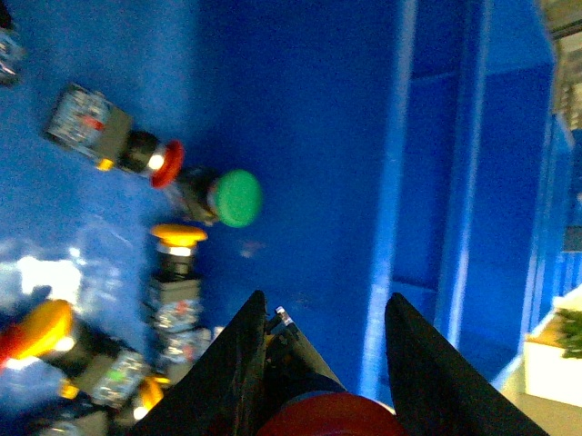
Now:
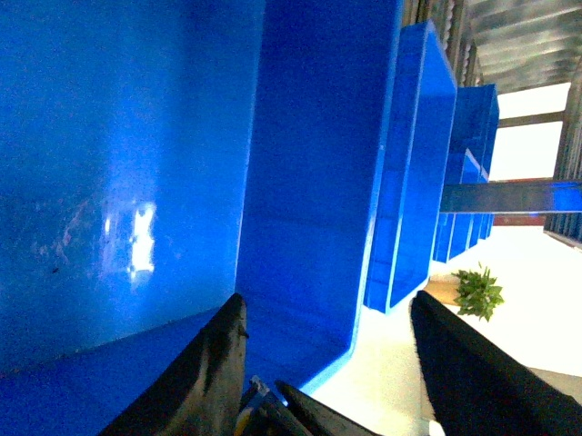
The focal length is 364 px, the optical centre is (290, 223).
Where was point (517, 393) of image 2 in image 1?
on the gripper
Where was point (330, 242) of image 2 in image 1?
[504, 277]
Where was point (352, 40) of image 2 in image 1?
[505, 146]
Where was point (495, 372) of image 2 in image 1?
on the gripper
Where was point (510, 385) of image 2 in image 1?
on the gripper
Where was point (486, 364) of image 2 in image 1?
on the gripper
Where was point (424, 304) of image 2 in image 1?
on the gripper
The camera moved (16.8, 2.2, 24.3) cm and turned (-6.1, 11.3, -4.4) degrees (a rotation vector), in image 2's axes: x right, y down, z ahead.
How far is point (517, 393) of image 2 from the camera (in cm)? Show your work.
Match in image 1: it moves with the camera, so can't triangulate
Depth ≈ 6.3 cm
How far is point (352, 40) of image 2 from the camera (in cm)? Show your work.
Match in image 1: (505, 146)
Lens distortion: small
Without the rotation = (505, 146) rotated by (6.1, -11.3, 4.4) degrees = (427, 127)
Parallax in y = 127 - 40 = 87 px
Pixels from centre = 127 - 223 = -96 px
Depth = (focal length × move down - pixels from centre × move ahead) / parallax = (364 × 2.2 - (-96) × 24.3) / 87 = (800.8 - (-2332.8)) / 87 = 3133.6 / 87 = 36.0 cm
